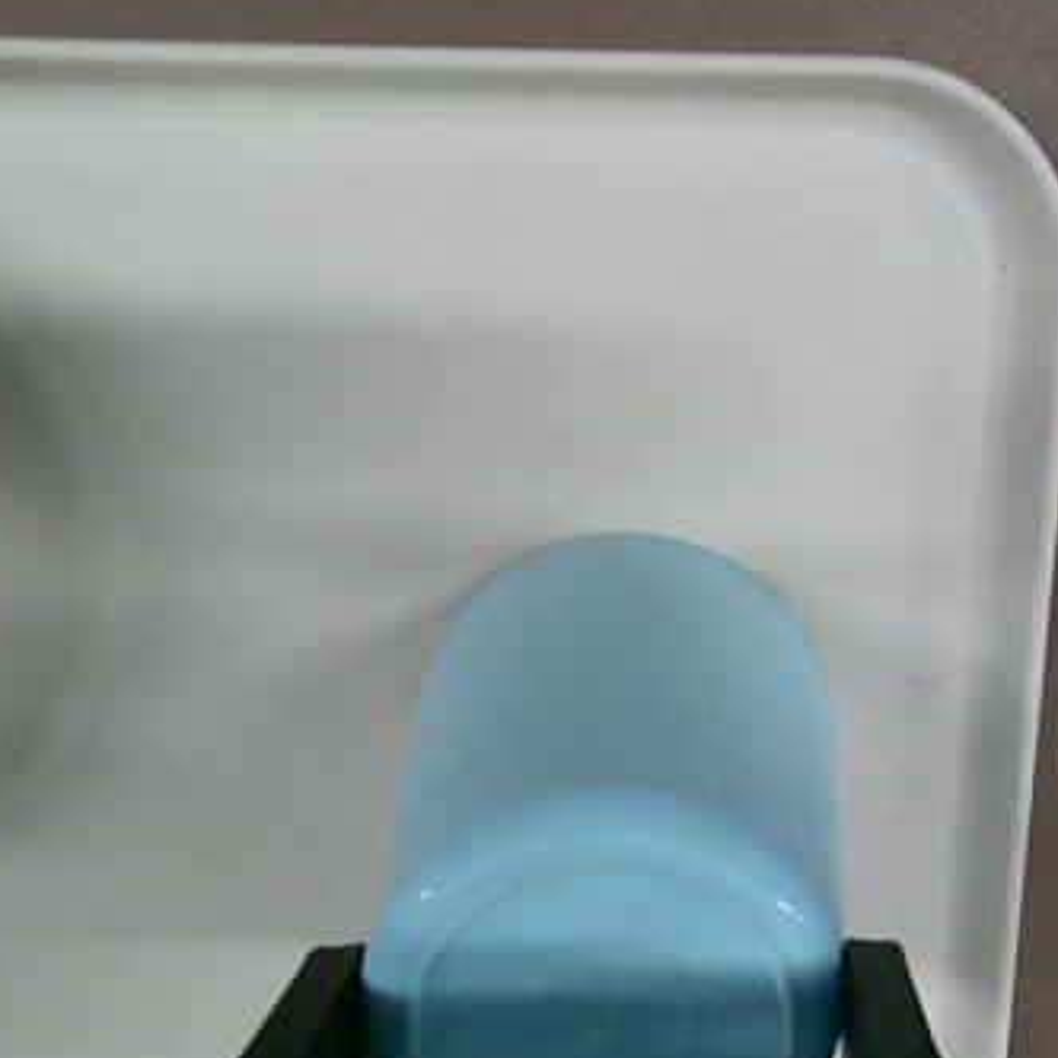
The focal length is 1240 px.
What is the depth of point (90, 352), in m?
0.20
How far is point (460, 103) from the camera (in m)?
0.19
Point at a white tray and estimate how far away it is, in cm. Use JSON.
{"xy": [995, 326], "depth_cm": 20.2}
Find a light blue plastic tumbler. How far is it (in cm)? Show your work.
Pixel: (607, 881)
Edge pixels: (387, 874), (836, 874)
Size in pixels = 836 − 387 = 449 px
Physical size ≈ 5.4 cm
Depth = focal length × physical size ÷ size in pixels = 1240 × 5.4 ÷ 449 = 14.9 cm
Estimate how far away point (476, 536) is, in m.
0.21
